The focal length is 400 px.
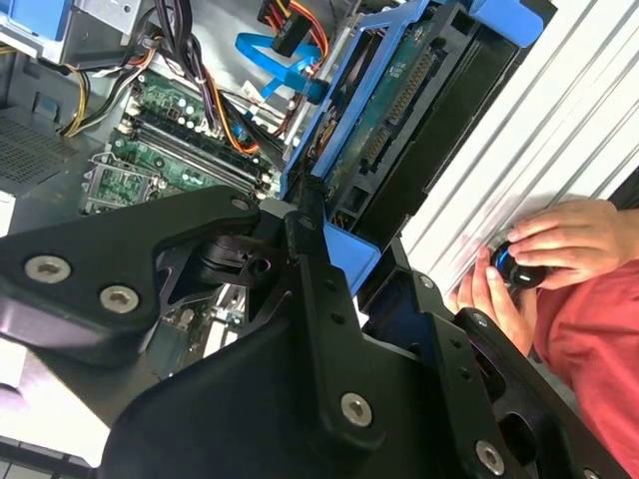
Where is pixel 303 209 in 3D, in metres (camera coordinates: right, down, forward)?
(-0.005, -0.009, 0.125)

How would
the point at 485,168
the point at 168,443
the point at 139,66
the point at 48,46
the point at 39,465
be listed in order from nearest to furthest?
the point at 168,443
the point at 48,46
the point at 139,66
the point at 485,168
the point at 39,465

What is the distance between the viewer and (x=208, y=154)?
16.15 inches

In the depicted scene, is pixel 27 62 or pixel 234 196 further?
pixel 27 62

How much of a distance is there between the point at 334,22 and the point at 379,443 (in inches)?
15.61

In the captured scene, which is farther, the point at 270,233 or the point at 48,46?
the point at 48,46

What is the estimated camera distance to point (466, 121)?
0.114 metres

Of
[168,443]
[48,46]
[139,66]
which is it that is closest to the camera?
[168,443]

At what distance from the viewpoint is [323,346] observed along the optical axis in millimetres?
72

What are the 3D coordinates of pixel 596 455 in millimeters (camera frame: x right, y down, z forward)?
(59, 46, 83)

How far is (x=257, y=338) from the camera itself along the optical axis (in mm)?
77

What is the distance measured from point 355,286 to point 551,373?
34.55 inches

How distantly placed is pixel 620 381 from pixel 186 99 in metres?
0.710

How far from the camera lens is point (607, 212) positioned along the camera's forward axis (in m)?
0.449

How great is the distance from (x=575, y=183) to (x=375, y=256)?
1.494 ft

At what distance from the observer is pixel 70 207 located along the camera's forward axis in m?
0.405

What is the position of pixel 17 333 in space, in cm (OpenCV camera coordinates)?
(-4.7, 1.5, 6.1)

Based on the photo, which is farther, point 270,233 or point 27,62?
point 27,62

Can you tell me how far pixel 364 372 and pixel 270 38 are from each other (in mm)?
241

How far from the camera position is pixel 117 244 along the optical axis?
0.250 ft

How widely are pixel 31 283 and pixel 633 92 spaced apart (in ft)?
1.825

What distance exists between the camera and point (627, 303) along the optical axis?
1.967 feet

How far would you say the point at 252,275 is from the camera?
0.107m
